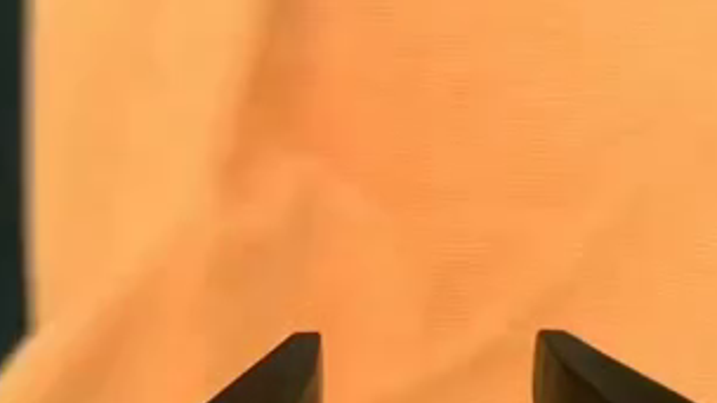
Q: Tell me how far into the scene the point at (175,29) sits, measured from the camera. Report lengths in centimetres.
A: 23.6
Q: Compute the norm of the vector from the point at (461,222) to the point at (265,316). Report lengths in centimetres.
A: 6.1
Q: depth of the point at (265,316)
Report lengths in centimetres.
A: 20.9
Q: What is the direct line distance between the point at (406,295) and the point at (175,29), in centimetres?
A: 10.7
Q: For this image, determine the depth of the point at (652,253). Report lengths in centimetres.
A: 21.3
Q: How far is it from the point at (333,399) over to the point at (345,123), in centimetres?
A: 7.9
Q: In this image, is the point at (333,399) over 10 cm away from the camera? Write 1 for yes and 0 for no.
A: 1
